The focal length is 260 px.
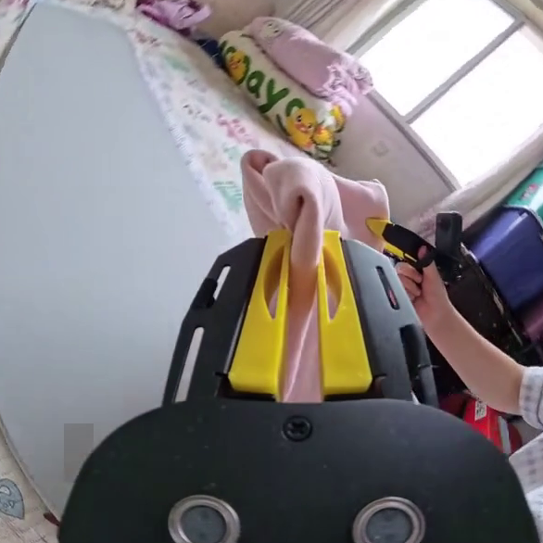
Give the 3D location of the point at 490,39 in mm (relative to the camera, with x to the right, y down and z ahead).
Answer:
(1332, -1370, 769)

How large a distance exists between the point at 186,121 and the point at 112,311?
523 mm

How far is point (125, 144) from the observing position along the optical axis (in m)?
0.364

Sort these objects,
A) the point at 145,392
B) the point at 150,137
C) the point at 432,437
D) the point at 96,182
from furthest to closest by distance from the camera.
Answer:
the point at 150,137 → the point at 96,182 → the point at 145,392 → the point at 432,437

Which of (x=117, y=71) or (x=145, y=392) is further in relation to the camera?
(x=117, y=71)

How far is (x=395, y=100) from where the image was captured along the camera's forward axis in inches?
49.57

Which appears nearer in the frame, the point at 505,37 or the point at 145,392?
the point at 145,392

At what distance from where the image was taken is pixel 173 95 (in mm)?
586

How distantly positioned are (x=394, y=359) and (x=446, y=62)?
6.168ft

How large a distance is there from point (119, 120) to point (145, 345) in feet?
1.322

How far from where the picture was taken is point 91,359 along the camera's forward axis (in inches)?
7.58

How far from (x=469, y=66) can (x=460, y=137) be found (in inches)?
19.26

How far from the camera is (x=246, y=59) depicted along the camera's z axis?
0.959 meters

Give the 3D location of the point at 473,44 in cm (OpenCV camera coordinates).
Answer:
(122.3, -135.0, 85.1)

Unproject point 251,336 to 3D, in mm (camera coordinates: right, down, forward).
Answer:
(-6, 20, 78)

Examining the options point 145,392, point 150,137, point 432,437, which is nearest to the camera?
point 432,437

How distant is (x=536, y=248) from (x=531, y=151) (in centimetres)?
56.5

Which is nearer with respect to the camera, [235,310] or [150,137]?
[235,310]

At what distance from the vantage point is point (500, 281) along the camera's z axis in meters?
0.733

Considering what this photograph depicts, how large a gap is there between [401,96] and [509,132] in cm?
71.3

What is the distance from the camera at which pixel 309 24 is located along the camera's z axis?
1.122m

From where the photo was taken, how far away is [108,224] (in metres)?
0.275

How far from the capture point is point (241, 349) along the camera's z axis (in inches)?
2.97
